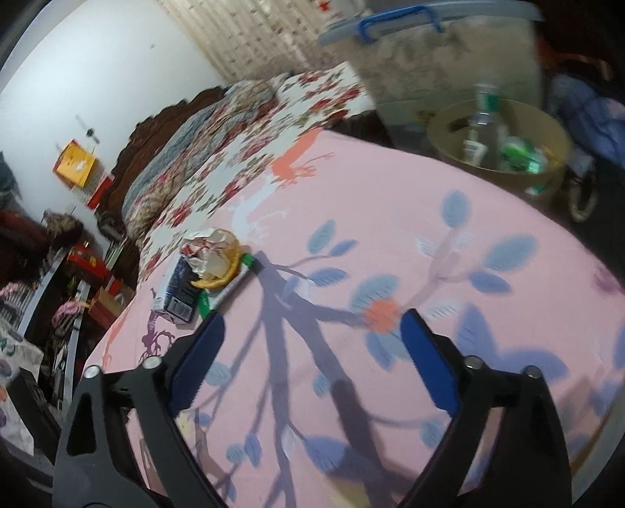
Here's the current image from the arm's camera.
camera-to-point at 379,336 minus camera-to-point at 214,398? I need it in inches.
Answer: About -1.2 inches
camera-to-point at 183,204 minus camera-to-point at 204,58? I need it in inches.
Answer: About -25.8 inches
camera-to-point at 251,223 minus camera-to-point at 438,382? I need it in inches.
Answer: About 11.3 inches
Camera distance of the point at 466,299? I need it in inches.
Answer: About 5.4 inches
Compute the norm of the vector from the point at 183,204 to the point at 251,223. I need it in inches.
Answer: About 32.2 inches
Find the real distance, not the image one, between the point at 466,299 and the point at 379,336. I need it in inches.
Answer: About 2.6 inches
